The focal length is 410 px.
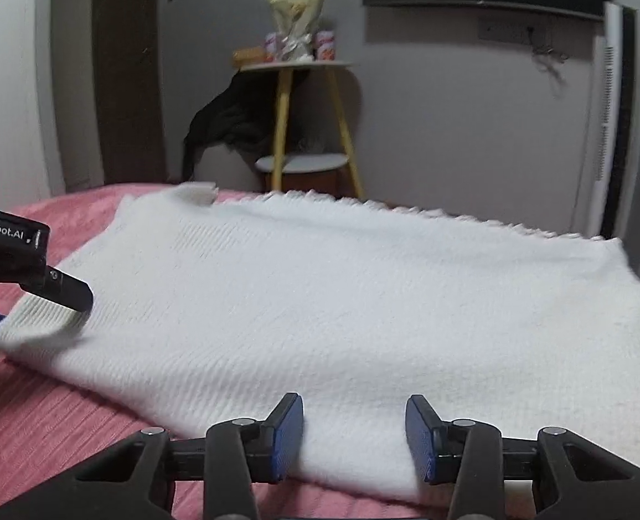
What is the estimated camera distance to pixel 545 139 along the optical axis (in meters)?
1.382

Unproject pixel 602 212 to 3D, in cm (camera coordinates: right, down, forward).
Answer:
(89.0, -17.5, 109.0)

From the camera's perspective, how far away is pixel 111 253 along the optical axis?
0.881 feet

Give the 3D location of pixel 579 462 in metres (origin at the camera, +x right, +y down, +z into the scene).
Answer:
(0.056, 0.043, 0.068)

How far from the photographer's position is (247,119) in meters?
1.727

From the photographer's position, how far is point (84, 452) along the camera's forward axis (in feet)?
0.476

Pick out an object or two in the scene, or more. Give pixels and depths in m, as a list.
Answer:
- pink ribbed bedspread (16, 448): 0.143 m

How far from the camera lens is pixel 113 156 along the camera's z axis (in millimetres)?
2889

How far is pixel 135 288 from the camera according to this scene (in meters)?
0.235

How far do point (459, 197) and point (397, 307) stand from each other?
1615mm

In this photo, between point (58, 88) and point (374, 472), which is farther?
point (58, 88)

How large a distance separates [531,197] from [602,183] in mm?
433

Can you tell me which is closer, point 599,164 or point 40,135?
point 599,164

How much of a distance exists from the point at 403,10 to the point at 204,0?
1.200 metres

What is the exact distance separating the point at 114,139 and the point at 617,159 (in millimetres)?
3127

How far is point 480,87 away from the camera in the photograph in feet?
4.745

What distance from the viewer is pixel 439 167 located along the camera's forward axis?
1.672 meters

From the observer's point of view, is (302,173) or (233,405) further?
(302,173)
